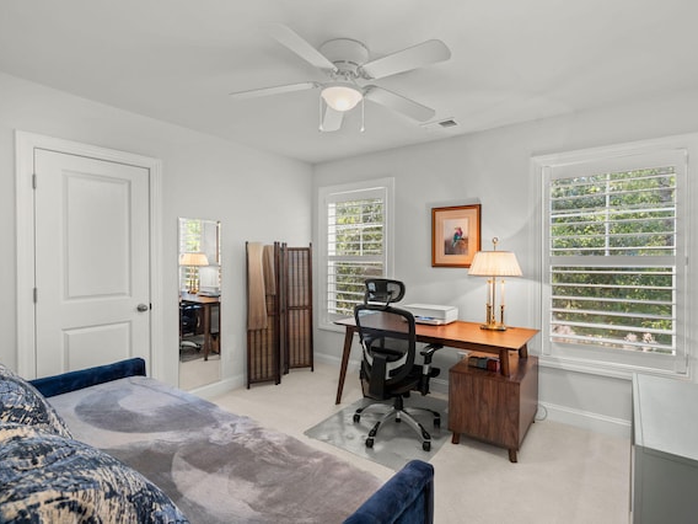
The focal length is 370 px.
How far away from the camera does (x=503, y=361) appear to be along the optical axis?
2.53 metres

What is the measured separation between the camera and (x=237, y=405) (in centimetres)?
342

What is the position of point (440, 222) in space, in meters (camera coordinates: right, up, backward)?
(0.91, 0.39, -3.65)

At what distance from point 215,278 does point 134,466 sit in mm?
2468

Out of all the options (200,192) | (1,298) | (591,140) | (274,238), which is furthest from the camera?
(274,238)

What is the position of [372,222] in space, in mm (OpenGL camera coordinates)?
(274, 450, -4175)

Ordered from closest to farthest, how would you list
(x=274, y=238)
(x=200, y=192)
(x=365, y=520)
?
(x=365, y=520) < (x=200, y=192) < (x=274, y=238)

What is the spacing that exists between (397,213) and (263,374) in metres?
2.22

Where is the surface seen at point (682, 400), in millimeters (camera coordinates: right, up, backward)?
(1366, -566, -1486)

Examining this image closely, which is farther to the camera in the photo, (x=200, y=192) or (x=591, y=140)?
(x=200, y=192)

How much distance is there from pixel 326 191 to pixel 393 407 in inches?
104

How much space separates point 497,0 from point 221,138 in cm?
279

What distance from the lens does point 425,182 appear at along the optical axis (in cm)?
376

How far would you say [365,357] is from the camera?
9.45 ft

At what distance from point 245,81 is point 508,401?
2778 millimetres

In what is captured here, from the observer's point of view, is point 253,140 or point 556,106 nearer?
point 556,106

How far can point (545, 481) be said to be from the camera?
2247mm

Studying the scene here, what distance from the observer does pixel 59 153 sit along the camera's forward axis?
8.71ft

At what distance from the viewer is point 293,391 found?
12.2ft

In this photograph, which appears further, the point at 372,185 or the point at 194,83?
the point at 372,185

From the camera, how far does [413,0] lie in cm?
167

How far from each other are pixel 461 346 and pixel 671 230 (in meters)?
1.70

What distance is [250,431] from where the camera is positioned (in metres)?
1.54
